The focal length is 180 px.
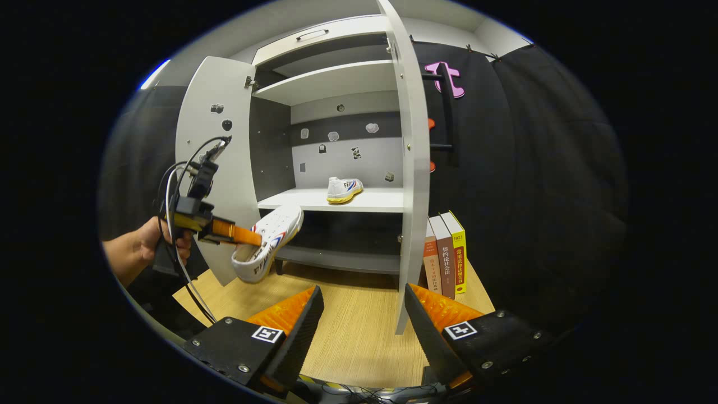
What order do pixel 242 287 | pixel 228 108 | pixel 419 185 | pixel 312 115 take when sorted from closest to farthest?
pixel 419 185 < pixel 228 108 < pixel 242 287 < pixel 312 115

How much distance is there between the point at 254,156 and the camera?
516mm

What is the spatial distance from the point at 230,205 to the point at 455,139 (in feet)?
2.774

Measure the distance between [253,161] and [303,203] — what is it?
0.252m

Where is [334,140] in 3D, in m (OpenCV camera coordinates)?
(-0.106, -0.303, 0.677)

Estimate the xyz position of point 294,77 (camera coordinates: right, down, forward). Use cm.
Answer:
(-20.9, -46.6, 40.0)

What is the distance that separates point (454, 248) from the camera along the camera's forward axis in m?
0.401

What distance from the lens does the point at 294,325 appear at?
0.082 metres

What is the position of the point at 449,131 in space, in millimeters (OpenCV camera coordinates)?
(355, -342, 595)

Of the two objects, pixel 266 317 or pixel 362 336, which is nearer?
pixel 266 317

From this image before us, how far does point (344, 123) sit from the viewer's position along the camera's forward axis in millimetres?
644

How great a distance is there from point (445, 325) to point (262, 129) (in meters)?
0.726

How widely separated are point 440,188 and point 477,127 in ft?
1.148

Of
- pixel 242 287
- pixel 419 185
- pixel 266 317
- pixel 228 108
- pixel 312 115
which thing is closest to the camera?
pixel 266 317

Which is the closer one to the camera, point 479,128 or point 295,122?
point 479,128

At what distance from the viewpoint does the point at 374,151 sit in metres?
0.665

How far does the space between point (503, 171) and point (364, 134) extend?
623 mm

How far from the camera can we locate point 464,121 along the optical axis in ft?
1.862

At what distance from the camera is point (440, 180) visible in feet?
2.180

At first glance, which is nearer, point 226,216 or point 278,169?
point 226,216

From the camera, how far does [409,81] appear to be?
113 mm

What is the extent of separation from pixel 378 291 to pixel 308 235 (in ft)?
1.323

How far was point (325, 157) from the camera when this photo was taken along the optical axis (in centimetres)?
71.1
